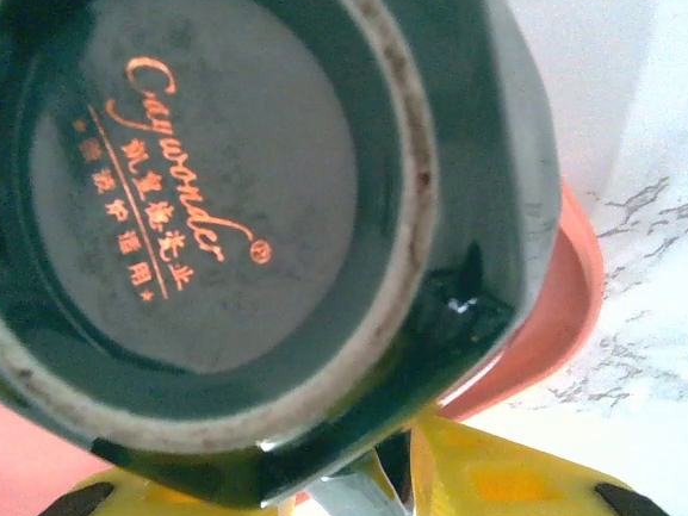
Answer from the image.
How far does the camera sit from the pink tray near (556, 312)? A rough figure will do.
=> 138 mm
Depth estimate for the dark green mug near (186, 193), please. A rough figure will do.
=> 63 mm
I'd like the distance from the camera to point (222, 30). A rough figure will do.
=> 62 mm
